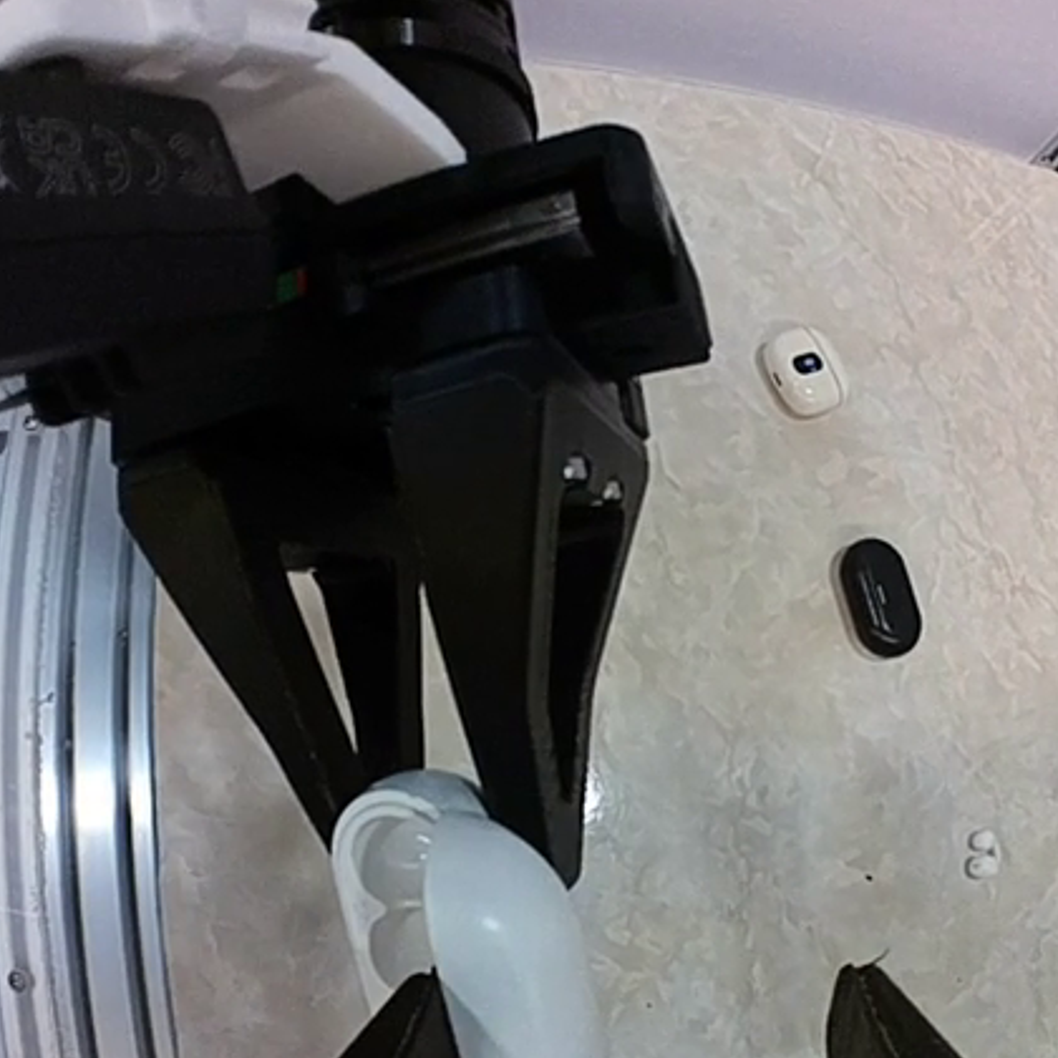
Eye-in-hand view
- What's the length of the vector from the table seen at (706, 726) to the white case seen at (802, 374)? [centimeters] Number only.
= 20.8
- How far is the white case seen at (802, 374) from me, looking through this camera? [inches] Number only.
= 18.9
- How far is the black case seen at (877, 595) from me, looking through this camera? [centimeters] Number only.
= 45.4
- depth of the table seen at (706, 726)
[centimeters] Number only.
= 42.6
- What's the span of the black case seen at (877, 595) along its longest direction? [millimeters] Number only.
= 66
